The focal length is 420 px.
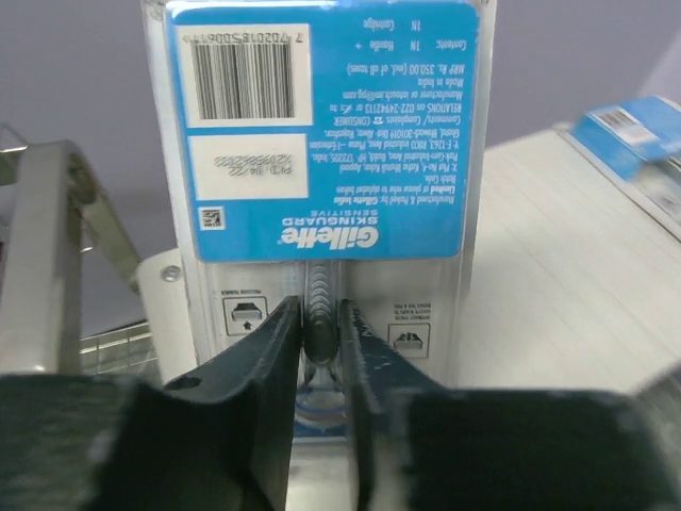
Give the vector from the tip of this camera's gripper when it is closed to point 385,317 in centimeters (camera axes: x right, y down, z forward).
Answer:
(2.3, 0.4, 0.1)

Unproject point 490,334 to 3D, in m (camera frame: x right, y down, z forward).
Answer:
(0.086, 0.044, 0.237)

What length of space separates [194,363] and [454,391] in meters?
0.211

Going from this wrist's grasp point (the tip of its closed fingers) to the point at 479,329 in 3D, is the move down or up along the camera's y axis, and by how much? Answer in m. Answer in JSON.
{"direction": "down", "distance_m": 0.023}

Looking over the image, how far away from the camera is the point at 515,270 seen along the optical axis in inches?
10.47

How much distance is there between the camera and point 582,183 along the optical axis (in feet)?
1.052

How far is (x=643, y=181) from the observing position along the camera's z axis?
0.322m

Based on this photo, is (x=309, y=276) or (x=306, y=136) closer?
(x=306, y=136)

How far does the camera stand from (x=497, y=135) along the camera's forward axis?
0.554 metres

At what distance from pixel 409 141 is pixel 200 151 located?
57 millimetres

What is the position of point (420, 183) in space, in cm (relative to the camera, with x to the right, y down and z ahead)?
(2.3, -2.1, 11.8)

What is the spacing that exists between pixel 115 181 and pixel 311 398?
14.46 inches

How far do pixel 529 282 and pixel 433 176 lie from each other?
176 millimetres

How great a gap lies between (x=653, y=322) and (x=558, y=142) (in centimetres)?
17.4

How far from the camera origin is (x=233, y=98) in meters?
0.108

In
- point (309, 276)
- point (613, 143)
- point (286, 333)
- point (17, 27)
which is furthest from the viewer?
point (613, 143)

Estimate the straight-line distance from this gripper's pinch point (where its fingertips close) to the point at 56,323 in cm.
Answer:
10.8

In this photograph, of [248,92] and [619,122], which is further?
[619,122]

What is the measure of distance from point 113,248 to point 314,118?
273 mm

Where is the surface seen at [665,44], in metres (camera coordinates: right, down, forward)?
(0.413, -0.270, 0.522)

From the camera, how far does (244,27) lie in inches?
3.99

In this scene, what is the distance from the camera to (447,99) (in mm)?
109

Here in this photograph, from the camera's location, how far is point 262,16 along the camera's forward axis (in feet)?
0.329

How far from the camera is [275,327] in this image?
11.1cm

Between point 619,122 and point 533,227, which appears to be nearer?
point 533,227

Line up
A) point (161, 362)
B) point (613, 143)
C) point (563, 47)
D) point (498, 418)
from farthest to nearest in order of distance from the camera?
point (563, 47) → point (613, 143) → point (161, 362) → point (498, 418)

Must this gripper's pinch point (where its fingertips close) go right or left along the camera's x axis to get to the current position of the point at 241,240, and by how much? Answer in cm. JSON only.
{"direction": "left", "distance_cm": 2.3}
